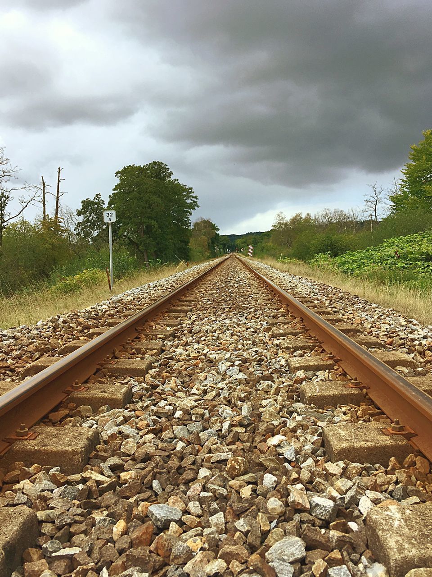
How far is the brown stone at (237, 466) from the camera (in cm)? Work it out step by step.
Edges: (233, 456), (233, 478)
Real span: about 11.3 cm
Span in the image = 478 - 456 = 22 px
Focal length: about 390 px
Depth = focal length * real span / span in the image = 390 * 11.3 / 22 = 200.3 cm
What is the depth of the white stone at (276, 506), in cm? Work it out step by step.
Edges: (274, 497), (274, 515)
Real span: about 7.7 cm
Span in the image = 515 - 497 = 18 px
Depth = focal length * real span / span in the image = 390 * 7.7 / 18 = 166.8 cm
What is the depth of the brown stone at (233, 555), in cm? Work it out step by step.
Edges: (217, 555), (249, 555)
Real span: about 11.5 cm
Span in the image = 249 - 217 = 32 px
Depth = focal length * real span / span in the image = 390 * 11.5 / 32 = 140.2 cm
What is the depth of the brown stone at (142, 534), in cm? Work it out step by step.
Edges: (147, 521), (147, 546)
Real span: about 9.7 cm
Span in the image = 546 - 521 = 25 px
Depth = focal length * real span / span in the image = 390 * 9.7 / 25 = 151.3 cm
